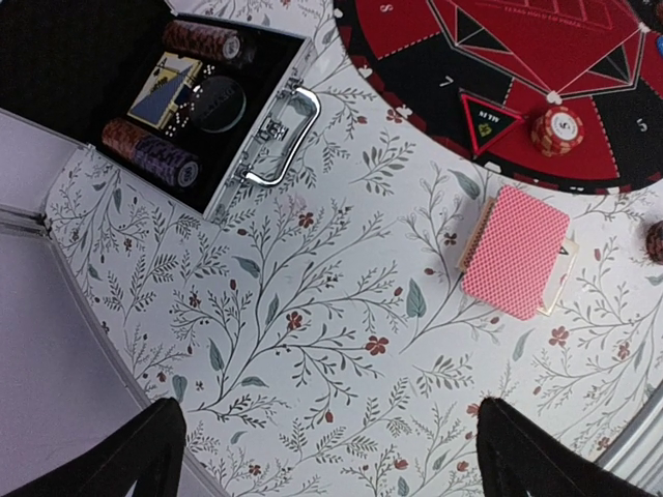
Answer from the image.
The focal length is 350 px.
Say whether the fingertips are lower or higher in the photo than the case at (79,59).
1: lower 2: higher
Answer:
1: lower
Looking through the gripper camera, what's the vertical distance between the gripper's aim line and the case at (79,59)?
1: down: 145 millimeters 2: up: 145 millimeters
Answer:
2: up: 145 millimeters
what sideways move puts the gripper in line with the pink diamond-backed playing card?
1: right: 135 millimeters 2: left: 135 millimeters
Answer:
1: right: 135 millimeters
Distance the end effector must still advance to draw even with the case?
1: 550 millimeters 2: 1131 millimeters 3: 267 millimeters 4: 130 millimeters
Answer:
3: 267 millimeters
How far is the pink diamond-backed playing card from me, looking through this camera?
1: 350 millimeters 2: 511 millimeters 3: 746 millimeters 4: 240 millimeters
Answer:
4: 240 millimeters
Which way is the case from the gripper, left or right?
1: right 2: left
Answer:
2: left
